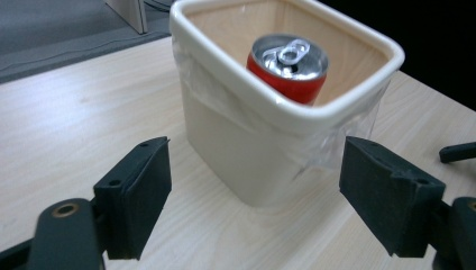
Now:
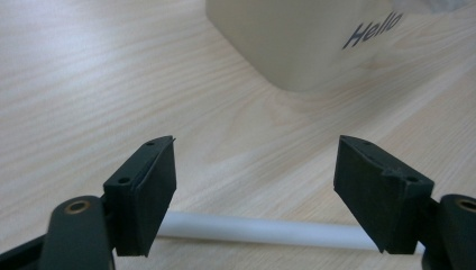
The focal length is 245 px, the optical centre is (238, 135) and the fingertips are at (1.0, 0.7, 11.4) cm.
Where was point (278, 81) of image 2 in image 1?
[249, 198]
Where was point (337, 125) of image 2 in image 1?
[296, 234]
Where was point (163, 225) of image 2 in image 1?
out of view
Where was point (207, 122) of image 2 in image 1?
[197, 250]
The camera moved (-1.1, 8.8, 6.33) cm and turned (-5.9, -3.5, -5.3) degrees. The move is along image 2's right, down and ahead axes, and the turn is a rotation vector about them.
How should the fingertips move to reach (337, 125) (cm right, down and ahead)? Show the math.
In image 1: (296, 234)
Lens distortion: small
Corrected for the turn = (296, 234) rotated by (5.9, 3.5, 5.3) degrees = (301, 212)
Parallax in y = 212 − 125 = 87 px
Pixels from centre = 212 − 135 = 77 px
Depth = (focal length × move down − pixels from centre × move ahead) / parallax = (245 × 8.8 − 77 × 6.33) / 87 = (2156 − 487.41) / 87 = 1668.59 / 87 = 19.2 cm
Right of the camera = (x − centre x) × depth / focal length = (337 − 238) × 19.2 / 245 = 7.8 cm
Down from the camera = (y − centre y) × depth / focal length = (125 − 135) × 19.2 / 245 = -0.8 cm
Offset = (right, down, depth) − fingertips = (7.8, -0.8, 19.2) − (1.0, 0.7, 11.4) = (6.8, -1.5, 7.8) cm
If I closed now, would that point be between the fingertips? no
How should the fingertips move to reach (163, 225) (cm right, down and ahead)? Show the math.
In image 1: out of view, so can't triangulate
Estimated depth ≈ 12.7 cm
Right of the camera = (x − centre x) × depth / focal length = (163 − 238) × 12.7 / 245 = -3.9 cm
Down from the camera = (y − centre y) × depth / focal length = (225 − 135) × 12.7 / 245 = 4.7 cm
Offset = (right, down, depth) − fingertips = (-3.9, 4.7, 12.7) − (1.0, 0.7, 11.4) = (-4.9, 4.0, 1.3) cm
If I closed now, would that point be between the fingertips? no
